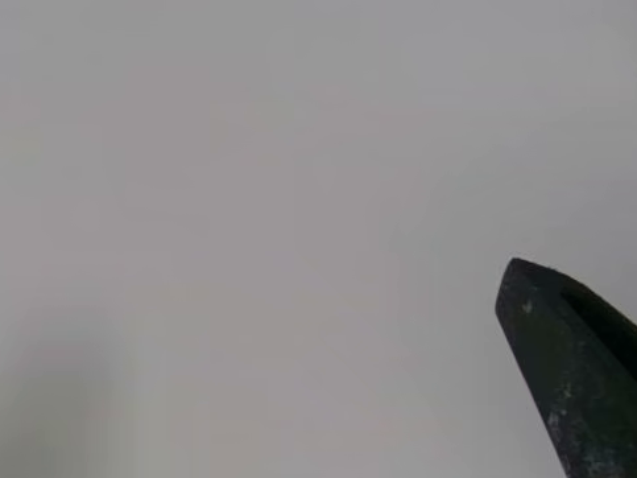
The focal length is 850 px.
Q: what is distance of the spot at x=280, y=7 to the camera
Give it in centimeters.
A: About 32.2 centimeters from the camera.
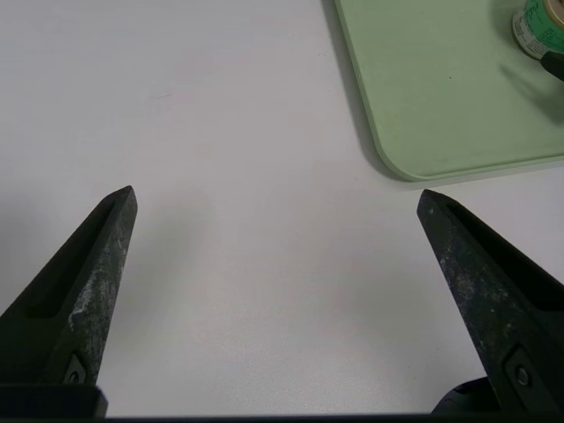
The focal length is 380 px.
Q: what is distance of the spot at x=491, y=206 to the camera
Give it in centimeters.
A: About 30.5 centimeters from the camera.
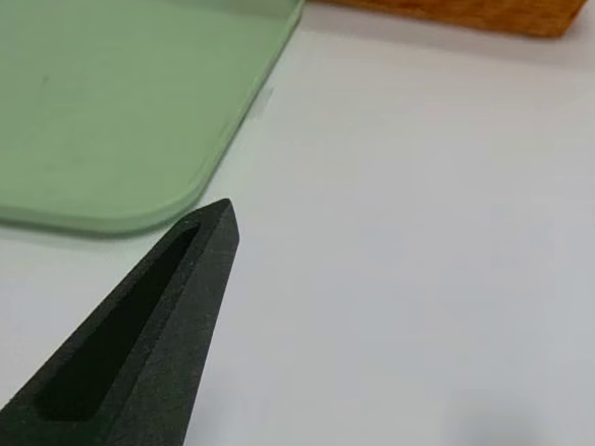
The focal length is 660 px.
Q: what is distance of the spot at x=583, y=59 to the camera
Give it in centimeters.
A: About 42.3 centimeters from the camera.
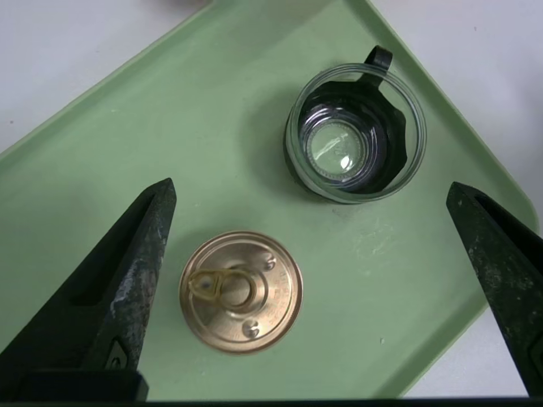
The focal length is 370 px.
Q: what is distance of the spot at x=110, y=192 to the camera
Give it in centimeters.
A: About 22.6 centimeters from the camera.
